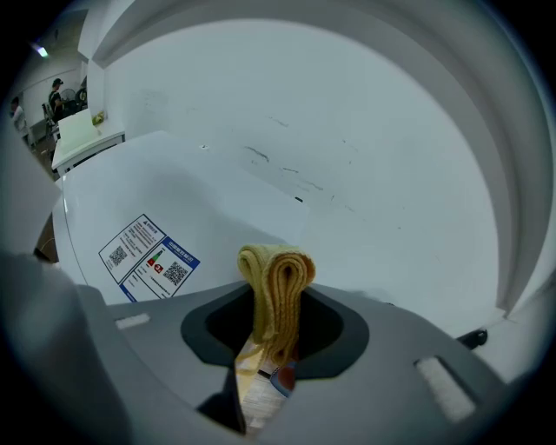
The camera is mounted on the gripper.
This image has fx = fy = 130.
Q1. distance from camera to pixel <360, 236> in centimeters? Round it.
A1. approx. 36 cm

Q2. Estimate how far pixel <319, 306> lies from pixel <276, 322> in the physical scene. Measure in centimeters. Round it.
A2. approx. 3 cm

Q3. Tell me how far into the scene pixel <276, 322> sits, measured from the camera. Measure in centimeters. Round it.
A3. approx. 7 cm

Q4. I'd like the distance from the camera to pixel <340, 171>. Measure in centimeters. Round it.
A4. approx. 29 cm

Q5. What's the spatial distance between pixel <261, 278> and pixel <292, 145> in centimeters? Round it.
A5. approx. 31 cm

